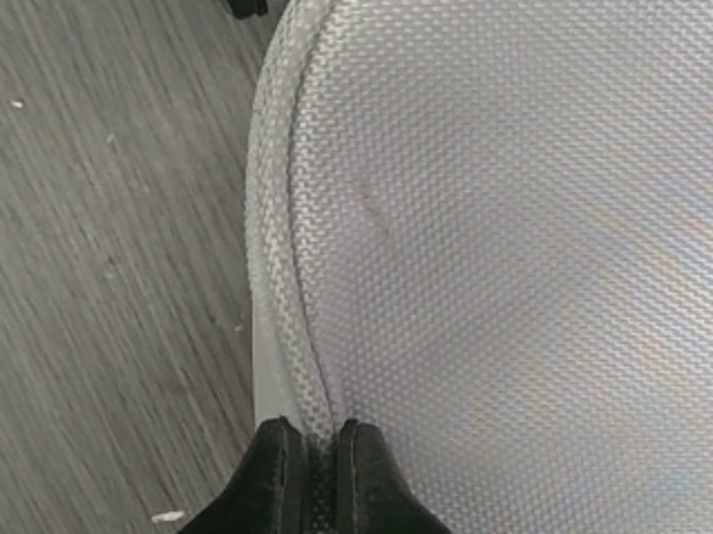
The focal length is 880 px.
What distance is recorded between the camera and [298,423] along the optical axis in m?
0.14

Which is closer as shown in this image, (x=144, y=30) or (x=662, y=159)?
(x=662, y=159)

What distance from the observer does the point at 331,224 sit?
0.13 meters

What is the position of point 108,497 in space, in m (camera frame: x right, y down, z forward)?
(-0.065, 0.061, 0.225)

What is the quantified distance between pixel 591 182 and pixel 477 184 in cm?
2.0

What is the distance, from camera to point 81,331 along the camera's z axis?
22.0cm

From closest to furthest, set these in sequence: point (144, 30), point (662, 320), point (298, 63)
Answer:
point (298, 63) → point (662, 320) → point (144, 30)

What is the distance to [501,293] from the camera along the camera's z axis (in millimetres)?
146

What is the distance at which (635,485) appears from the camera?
0.520 feet

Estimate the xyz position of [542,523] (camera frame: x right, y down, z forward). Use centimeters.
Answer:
(3.3, 4.6, 15.5)

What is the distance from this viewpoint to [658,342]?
0.505 feet

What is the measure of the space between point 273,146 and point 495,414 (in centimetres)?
5.9

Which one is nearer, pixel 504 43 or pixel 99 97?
pixel 504 43

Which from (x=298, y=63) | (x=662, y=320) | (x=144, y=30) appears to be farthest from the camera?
(x=144, y=30)

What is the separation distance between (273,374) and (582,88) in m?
0.07

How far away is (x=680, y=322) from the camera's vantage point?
0.505 ft

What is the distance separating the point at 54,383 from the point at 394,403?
0.11 metres

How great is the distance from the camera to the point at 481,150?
140mm

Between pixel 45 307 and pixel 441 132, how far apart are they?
0.13 m

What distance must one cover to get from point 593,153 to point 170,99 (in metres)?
0.11

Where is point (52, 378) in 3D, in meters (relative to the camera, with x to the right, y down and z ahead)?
(-0.078, 0.029, 0.221)

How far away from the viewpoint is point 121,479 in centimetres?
22.5

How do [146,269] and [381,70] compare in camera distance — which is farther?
[146,269]
